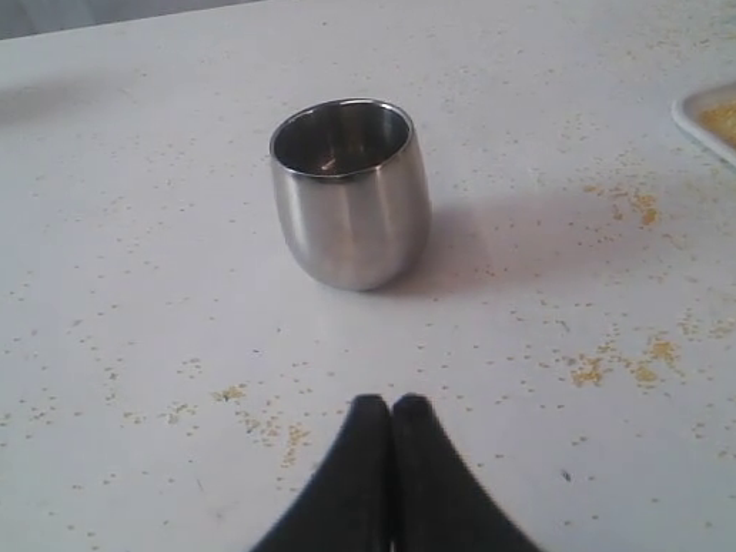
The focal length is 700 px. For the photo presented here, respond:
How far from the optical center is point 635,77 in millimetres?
476

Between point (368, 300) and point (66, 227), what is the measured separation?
0.202 meters

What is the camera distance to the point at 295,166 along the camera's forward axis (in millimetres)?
338

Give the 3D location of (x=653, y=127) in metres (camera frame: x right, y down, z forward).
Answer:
(0.175, -0.091, 0.428)

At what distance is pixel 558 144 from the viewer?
427mm

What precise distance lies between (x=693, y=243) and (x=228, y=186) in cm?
26.8

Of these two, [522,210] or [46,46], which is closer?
[522,210]

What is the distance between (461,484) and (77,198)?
418 millimetres

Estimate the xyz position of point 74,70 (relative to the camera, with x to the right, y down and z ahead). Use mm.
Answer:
(-248, -174, 600)

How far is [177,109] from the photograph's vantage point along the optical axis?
52.4 cm

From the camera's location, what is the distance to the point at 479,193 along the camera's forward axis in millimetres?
401

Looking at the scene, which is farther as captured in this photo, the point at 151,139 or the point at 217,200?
the point at 151,139

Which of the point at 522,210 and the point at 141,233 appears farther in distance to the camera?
the point at 141,233

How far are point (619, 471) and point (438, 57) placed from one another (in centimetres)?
36.5

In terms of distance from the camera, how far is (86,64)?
60.8 centimetres

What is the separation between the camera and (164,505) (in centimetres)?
28.1

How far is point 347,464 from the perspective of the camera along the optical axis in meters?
0.092

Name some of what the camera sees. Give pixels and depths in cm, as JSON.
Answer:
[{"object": "steel cup", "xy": [351, 191], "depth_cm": 30.4}]
